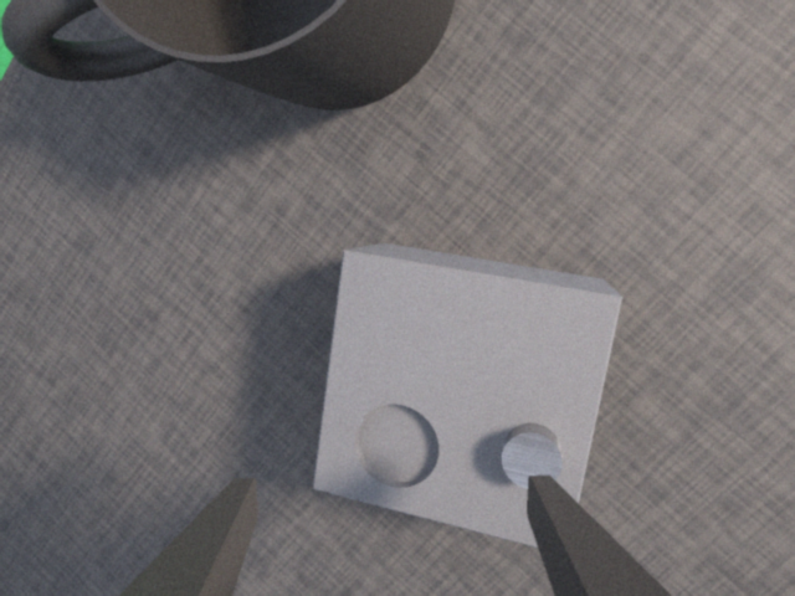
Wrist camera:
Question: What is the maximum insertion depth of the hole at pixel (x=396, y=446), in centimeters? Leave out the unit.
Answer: 0.3

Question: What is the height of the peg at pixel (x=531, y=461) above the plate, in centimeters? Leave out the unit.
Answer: 0.6

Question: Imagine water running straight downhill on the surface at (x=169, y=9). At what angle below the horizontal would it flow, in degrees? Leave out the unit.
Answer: 89

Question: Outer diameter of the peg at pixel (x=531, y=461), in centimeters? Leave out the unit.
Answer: 1.3

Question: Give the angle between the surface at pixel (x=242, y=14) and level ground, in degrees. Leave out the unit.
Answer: 0

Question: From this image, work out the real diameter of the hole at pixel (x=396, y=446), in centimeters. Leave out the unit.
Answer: 2.1

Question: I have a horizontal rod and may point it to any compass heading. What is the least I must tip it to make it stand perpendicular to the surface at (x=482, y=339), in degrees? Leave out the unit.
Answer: 90

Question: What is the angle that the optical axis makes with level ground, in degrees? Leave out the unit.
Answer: 74

